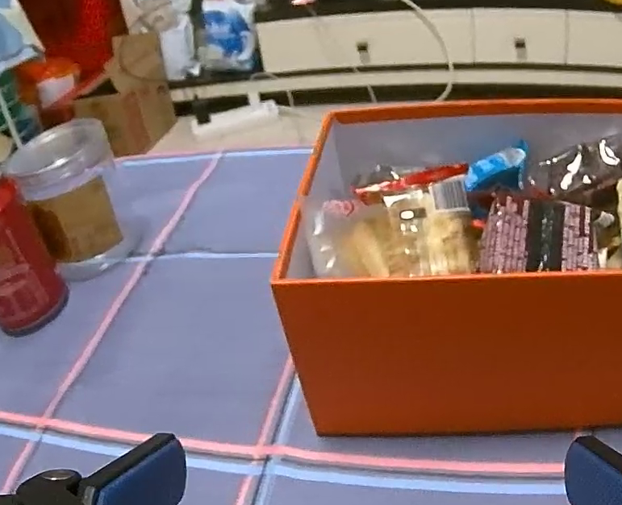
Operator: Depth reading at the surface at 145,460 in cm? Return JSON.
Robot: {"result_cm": 12}
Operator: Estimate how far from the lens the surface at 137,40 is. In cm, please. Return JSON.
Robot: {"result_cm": 161}
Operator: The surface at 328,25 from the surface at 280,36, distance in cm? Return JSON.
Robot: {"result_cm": 14}
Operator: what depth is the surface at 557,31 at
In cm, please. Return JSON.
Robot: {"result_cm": 137}
